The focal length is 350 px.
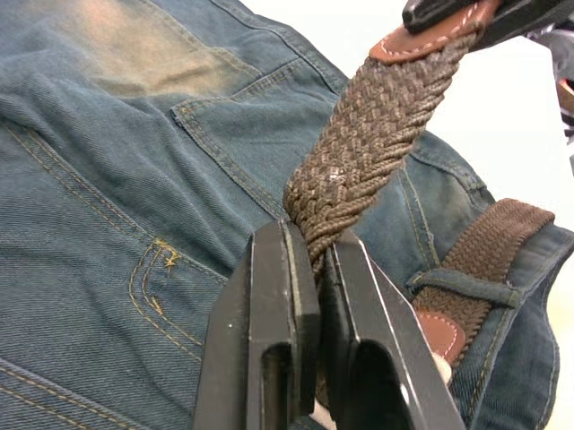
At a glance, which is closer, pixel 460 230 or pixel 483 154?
pixel 460 230

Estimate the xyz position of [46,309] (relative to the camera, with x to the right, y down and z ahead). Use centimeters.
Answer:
(-11.1, 4.5, 16.4)

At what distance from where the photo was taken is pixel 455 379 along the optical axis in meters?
0.161

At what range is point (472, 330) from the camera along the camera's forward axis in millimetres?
171

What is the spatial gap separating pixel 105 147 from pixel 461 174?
25.6 cm

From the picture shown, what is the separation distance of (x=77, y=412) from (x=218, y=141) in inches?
6.78

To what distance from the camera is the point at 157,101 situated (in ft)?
0.820

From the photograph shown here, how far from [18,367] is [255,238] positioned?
14.3 cm

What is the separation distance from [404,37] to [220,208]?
14.3 cm

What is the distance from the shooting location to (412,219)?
25.0 cm

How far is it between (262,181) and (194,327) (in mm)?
106

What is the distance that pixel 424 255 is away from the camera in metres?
0.228

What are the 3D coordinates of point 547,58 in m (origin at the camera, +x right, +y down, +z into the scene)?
(0.385, -0.226, 0.514)

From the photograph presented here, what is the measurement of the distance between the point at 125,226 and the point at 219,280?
2.35 inches

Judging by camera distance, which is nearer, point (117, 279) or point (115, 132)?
point (117, 279)

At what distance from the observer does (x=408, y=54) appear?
0.290 ft

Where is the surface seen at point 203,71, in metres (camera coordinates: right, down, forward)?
(-0.067, -0.116, 0.291)

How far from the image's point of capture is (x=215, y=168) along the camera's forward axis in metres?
0.234

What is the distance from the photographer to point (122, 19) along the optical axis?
308 mm

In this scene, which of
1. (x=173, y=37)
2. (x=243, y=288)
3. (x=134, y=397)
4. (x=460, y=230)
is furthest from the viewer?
(x=173, y=37)

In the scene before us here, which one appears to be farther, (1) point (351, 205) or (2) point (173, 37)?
(2) point (173, 37)

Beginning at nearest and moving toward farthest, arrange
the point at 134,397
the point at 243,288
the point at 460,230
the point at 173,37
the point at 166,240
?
the point at 243,288, the point at 134,397, the point at 166,240, the point at 460,230, the point at 173,37

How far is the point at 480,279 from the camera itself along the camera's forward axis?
0.194 metres
